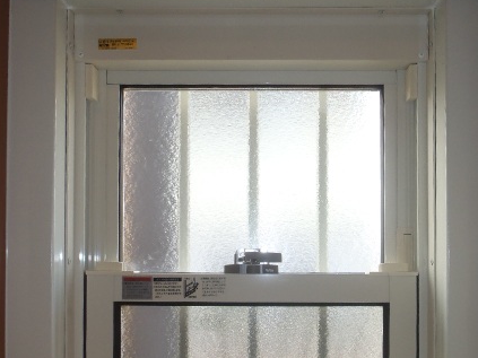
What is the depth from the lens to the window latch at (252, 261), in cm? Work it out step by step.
Edge pixels: (224, 266), (279, 265)
True size across the view ≈ 9.0 cm
Apparent size = √((279 − 224)² + (266 − 265)²) = 55 px
Focal length ≈ 590 px
Distance from the camera = focal length × true size ÷ apparent size = 590 × 9.0 ÷ 55 = 96.5 cm
